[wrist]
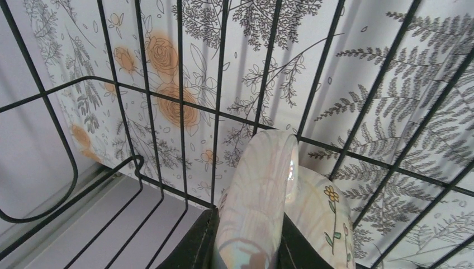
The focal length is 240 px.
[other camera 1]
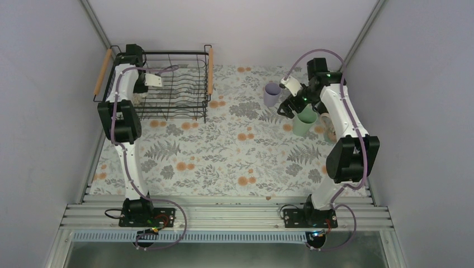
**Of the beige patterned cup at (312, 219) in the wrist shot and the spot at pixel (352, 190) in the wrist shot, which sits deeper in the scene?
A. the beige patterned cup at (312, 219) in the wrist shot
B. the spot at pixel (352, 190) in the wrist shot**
B

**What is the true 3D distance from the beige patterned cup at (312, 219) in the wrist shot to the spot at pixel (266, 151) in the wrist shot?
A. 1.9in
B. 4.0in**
A

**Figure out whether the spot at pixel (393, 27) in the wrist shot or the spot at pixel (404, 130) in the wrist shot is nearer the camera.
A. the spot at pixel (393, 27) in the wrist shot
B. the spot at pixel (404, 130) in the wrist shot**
A

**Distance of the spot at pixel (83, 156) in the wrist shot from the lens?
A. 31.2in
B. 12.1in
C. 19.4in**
B

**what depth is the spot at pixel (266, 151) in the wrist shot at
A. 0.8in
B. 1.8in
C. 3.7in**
C

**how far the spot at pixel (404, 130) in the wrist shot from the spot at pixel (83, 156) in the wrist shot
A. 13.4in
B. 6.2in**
A

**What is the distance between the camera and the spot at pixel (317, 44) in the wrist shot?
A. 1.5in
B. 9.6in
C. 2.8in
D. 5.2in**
D

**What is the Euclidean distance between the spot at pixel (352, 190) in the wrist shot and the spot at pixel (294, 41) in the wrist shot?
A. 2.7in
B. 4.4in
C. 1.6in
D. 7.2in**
B

